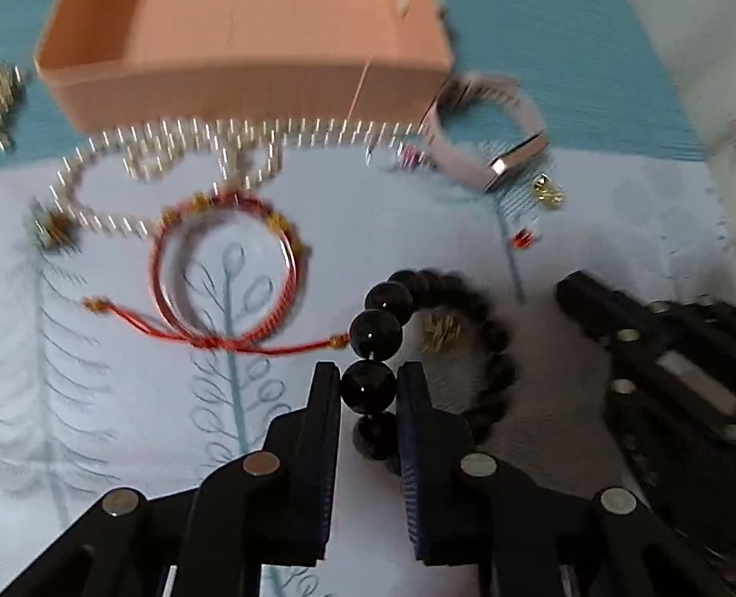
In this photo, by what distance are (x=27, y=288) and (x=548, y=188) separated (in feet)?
0.822

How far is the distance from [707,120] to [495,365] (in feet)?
0.950

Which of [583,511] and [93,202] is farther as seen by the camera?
[93,202]

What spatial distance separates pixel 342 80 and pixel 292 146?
1.56 inches

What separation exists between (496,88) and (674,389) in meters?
0.164

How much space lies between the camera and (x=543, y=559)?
56 mm

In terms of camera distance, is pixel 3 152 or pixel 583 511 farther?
pixel 3 152

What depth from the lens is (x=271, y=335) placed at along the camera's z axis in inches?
6.86

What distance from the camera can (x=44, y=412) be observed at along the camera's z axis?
147 mm

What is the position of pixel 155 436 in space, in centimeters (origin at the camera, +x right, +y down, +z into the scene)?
(-8.1, 5.4, 15.7)

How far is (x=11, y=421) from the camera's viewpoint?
142 mm

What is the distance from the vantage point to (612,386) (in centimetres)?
14.0

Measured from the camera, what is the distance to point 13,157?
6.38 inches

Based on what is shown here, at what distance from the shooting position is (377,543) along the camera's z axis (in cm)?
16.6

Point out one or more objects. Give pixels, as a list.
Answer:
- black bead bracelet [440, 346]

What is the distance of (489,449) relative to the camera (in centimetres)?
18.3

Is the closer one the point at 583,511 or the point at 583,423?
the point at 583,511

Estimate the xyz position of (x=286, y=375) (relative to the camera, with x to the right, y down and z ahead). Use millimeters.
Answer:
(-31, 30, 173)
